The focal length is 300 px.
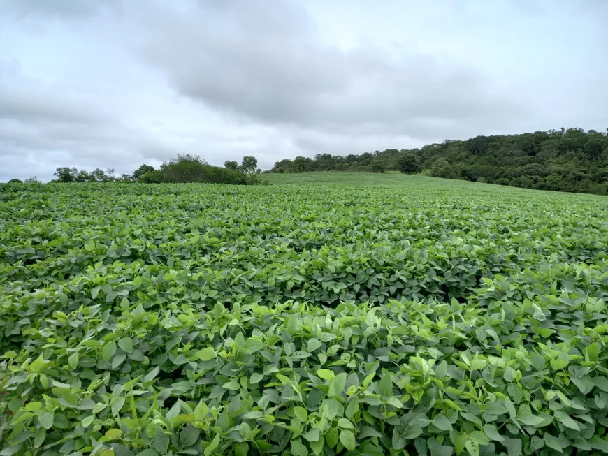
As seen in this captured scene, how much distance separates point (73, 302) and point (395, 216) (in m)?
5.71

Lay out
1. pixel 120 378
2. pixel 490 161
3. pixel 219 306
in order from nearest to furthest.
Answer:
pixel 120 378 → pixel 219 306 → pixel 490 161

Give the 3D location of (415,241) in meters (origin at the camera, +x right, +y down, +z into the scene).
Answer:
(1.76, 0.22, 4.78)

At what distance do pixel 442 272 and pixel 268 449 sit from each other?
2.98 m

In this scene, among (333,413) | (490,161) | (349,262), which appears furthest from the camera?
(490,161)

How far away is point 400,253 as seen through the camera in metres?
3.54

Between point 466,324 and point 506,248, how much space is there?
291 centimetres

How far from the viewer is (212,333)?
1.90m

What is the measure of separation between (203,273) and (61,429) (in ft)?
5.42

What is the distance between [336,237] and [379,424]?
340cm

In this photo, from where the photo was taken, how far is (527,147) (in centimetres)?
7444

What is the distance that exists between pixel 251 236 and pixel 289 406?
3.66 metres

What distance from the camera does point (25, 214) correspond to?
5887 millimetres

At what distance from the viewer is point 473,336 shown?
2029 millimetres

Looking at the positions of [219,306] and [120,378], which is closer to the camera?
[120,378]

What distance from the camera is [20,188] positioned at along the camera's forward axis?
10.5 metres

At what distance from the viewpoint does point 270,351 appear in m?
1.74

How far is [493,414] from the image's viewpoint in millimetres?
1364

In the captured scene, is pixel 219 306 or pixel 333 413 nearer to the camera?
pixel 333 413

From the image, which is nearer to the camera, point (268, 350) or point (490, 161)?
point (268, 350)

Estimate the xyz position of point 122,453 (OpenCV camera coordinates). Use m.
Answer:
(-0.73, 0.91, 1.22)

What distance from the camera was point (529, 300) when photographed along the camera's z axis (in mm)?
2369

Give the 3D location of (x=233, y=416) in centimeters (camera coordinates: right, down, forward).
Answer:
(-31, 83, 132)
